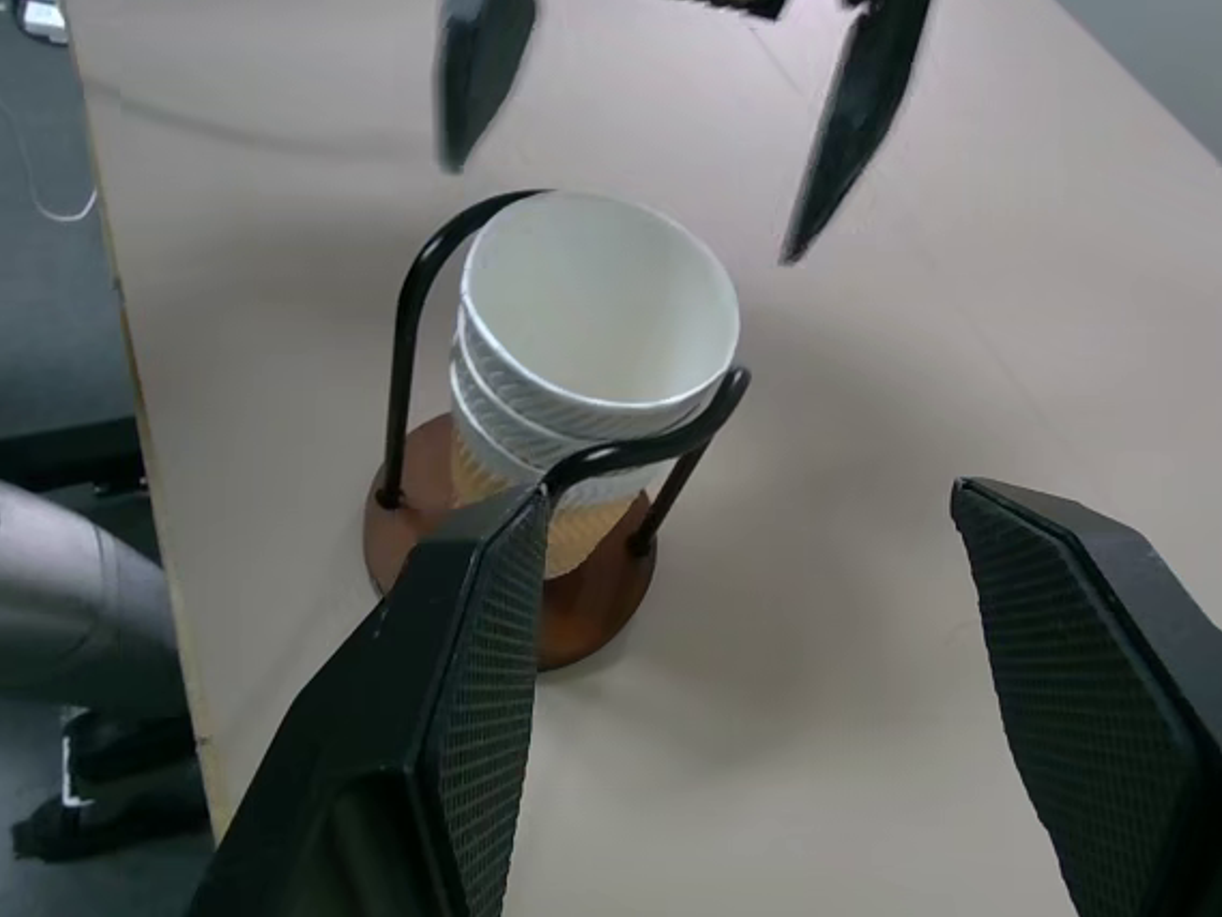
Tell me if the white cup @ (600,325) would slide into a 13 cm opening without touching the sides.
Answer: Yes.
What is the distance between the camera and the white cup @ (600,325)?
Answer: 23.1 cm.
